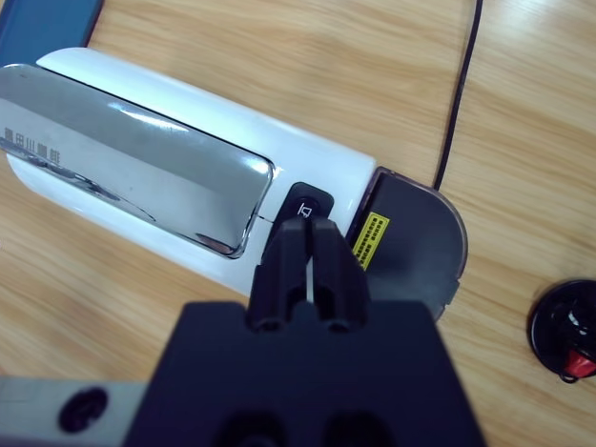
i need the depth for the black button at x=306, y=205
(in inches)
4.9
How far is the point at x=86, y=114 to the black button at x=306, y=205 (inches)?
4.7
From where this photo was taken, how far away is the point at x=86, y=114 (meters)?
0.142
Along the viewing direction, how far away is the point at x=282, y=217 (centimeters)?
12.5
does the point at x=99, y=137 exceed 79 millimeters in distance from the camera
yes
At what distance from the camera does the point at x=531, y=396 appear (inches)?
12.0
